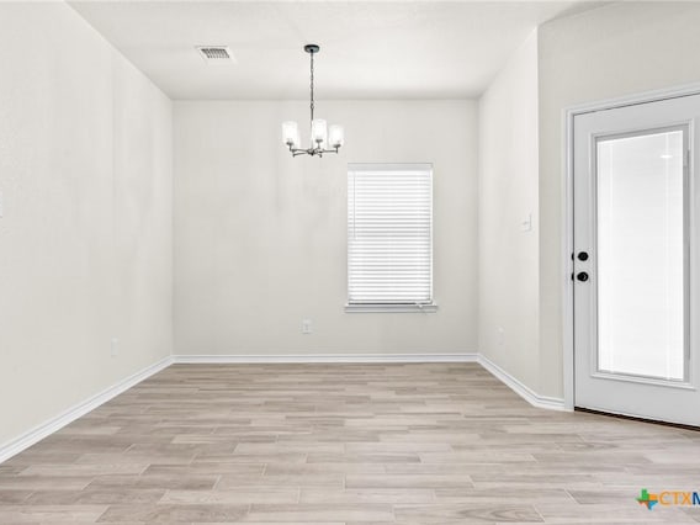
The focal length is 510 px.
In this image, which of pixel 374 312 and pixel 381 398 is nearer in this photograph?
pixel 381 398

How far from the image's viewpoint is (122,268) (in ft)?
13.8

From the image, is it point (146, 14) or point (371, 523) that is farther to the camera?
point (146, 14)

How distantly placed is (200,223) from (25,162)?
2533mm

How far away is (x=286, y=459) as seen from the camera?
2.73 meters

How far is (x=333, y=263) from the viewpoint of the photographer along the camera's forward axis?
5.45 metres

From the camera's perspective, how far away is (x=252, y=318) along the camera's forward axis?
214 inches

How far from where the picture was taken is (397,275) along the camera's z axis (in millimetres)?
5475

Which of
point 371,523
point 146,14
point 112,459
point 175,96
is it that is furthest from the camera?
point 175,96

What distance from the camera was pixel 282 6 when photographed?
3472 mm

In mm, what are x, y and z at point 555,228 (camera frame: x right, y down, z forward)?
(1493, -247, 3695)

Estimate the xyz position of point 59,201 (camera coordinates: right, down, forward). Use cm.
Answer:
(-189, -40, 329)

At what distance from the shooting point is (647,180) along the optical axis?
3.34 m

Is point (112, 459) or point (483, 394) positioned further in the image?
point (483, 394)

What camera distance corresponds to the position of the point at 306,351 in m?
5.43

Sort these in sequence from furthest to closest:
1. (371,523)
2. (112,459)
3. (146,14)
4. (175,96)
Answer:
(175,96)
(146,14)
(112,459)
(371,523)

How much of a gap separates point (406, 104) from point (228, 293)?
2.79 m

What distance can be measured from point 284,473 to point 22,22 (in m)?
2.91

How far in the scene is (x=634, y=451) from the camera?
2.83 m

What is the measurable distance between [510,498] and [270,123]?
436cm

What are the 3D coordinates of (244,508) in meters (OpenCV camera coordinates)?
(-0.46, 1.06, 2.19)

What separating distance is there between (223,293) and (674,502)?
431cm

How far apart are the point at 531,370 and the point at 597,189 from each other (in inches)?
55.8
